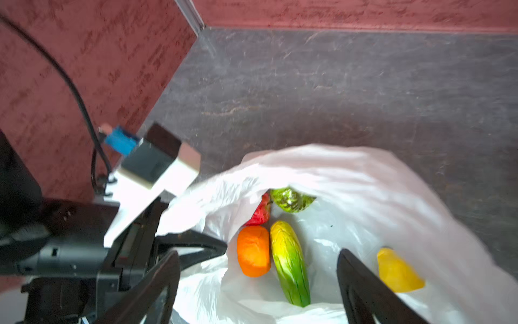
Question: How much does the wrist need to advance for the fingertips to be even with the orange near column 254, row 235?
(A) 16 centimeters
(B) 9 centimeters
Answer: (A)

